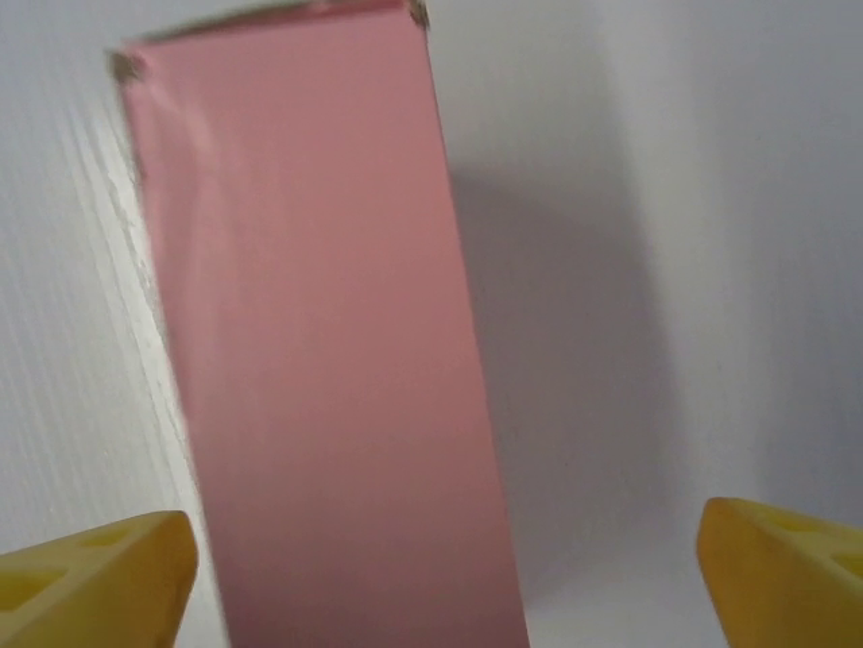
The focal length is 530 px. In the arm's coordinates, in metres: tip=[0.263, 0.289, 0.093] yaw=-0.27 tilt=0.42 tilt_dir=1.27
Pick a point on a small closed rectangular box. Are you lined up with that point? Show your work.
Small closed rectangular box: pixel (324, 338)
Spot straight below the gripper: (439, 523)
Error right in the image ≈ -0.015 m
Error up in the image ≈ 0.034 m
Image right, in the arm's axes = (cos(yaw), sin(yaw)) = (cos(-0.27), sin(-0.27)) = (0.964, -0.267)
Image up, in the arm's axes = (-sin(yaw), cos(yaw)) = (0.267, 0.964)
Move = error right × image right + error up × image up = -0.015 × (0.964, -0.267) + 0.034 × (0.267, 0.964) = (-0.005, 0.037) m
Goal = tip + move = (0.263, 0.289) + (-0.005, 0.037) = (0.258, 0.326) m
Distance to move = √((-0.005)² + 0.037²) = 0.037 m
Lined up (within 0.02 m)? 0.037 ≥ 0.02, so no
